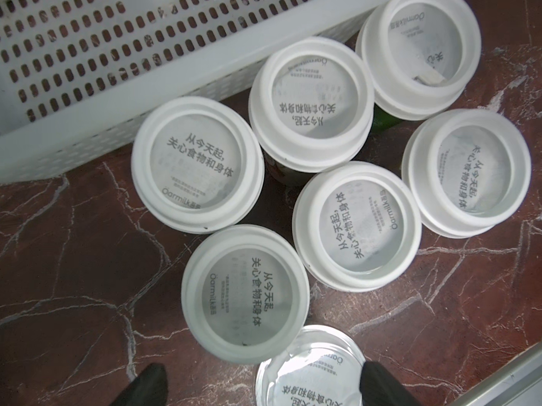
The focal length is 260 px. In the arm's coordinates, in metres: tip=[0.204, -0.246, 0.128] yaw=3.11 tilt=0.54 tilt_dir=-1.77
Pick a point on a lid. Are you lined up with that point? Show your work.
Lid: at (244, 282)
Where the gripper would land: (253, 330)
Gap right in the picture ≈ -0.006 m
Gap up in the picture ≈ 0.024 m
Picture right, in the arm's axes = (cos(yaw), sin(yaw)) = (cos(3.11), sin(3.11)) = (-1.000, 0.032)
Picture up, in the arm's axes = (-sin(yaw), cos(yaw)) = (-0.032, -1.000)
Move = gap right * picture right + gap up * picture up = -0.006 * (-1.000, 0.032) + 0.024 * (-0.032, -1.000) = (0.005, -0.024) m
Target = tip + move = (0.204, -0.246) + (0.005, -0.024) = (0.209, -0.270) m
Distance to move = sqrt(0.005^2 + (-0.024)^2) = 0.025 m
Lined up (within 0.02 m)? 0.025 >= 0.02, so no
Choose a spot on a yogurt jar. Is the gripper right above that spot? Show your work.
Yogurt jar: at (198, 159)
Where the gripper would land: (253, 330)
Gap right in the picture ≈ -0.032 m
Gap up in the picture ≈ 0.089 m
Picture right, in the arm's axes = (cos(yaw), sin(yaw)) = (cos(3.11), sin(3.11)) = (-1.000, 0.032)
Picture up, in the arm's axes = (-sin(yaw), cos(yaw)) = (-0.032, -1.000)
Move = gap right * picture right + gap up * picture up = -0.032 * (-1.000, 0.032) + 0.089 * (-0.032, -1.000) = (0.029, -0.090) m
Target = tip + move = (0.204, -0.246) + (0.029, -0.090) = (0.233, -0.336) m
Distance to move = sqrt(0.029^2 + (-0.090)^2) = 0.095 m
Lined up (within 0.02 m)? 0.095 >= 0.02, so no
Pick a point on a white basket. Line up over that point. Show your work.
White basket: at (144, 50)
Where the gripper would land: (253, 330)
Gap right in the picture ≈ -0.085 m
Gap up in the picture ≈ 0.190 m
Picture right, in the arm's axes = (cos(yaw), sin(yaw)) = (cos(3.11), sin(3.11)) = (-1.000, 0.032)
Picture up, in the arm's axes = (-sin(yaw), cos(yaw)) = (-0.032, -1.000)
Move = gap right * picture right + gap up * picture up = -0.085 * (-1.000, 0.032) + 0.190 * (-0.032, -1.000) = (0.079, -0.193) m
Target = tip + move = (0.204, -0.246) + (0.079, -0.193) = (0.283, -0.439) m
Distance to move = sqrt(0.079^2 + (-0.193)^2) = 0.209 m
Lined up already (within 0.02 m)? 0.209 >= 0.02, so no
